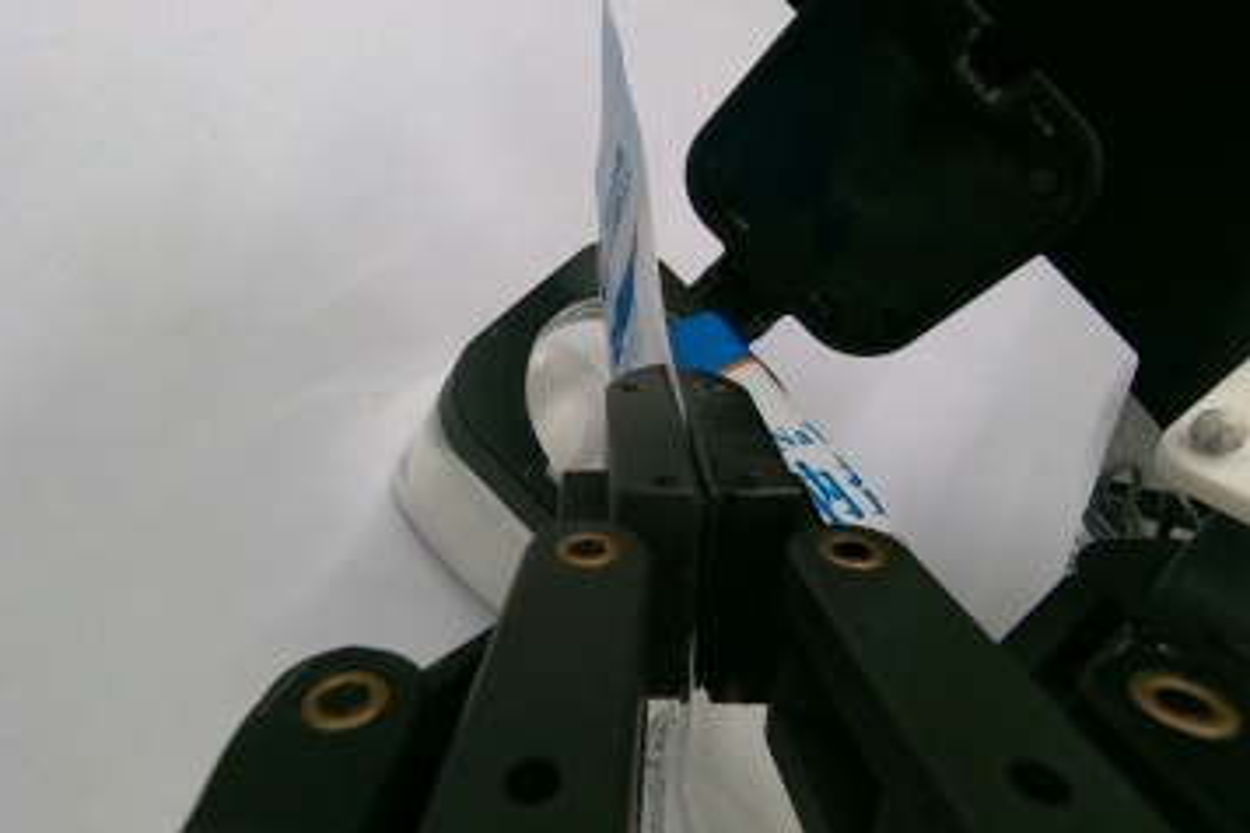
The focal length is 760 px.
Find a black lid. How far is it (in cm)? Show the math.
Pixel: (898, 159)
Endpoints: (754, 67), (979, 293)
Size in pixels = sqrt((979 - 754)^2 + (293 - 67)^2) = 319 px
Actual size ≈ 7.2 cm
Distance = focal length * actual size / size in pixels = 760 * 7.2 / 319 = 17.2 cm
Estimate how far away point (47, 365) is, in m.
0.20
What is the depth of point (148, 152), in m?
0.24
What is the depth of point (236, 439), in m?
0.22
